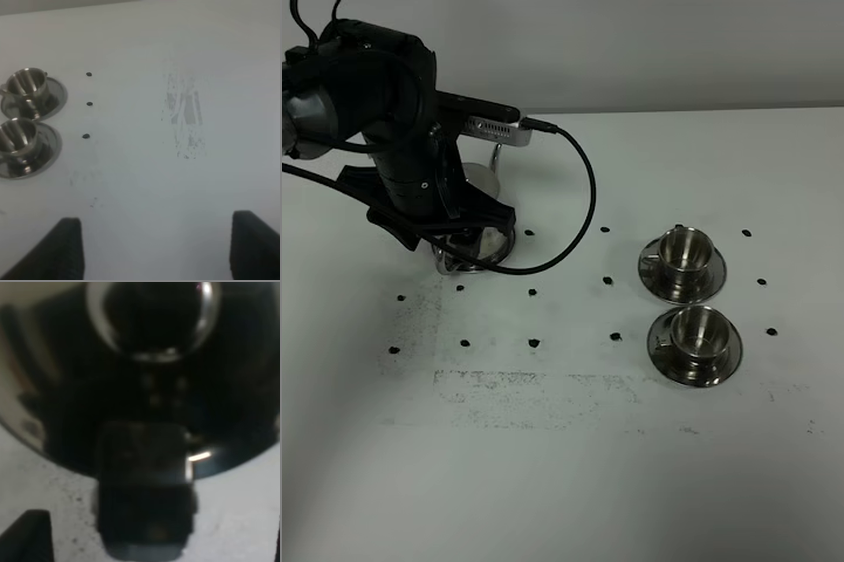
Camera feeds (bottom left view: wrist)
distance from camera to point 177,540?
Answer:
About 8.8 centimeters.
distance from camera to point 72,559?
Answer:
About 19.8 centimeters.
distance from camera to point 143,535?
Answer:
About 8.8 centimeters.
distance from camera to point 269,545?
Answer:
About 19.4 centimeters.
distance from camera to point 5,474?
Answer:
About 18.7 centimeters.
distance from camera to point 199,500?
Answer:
About 19.0 centimeters.
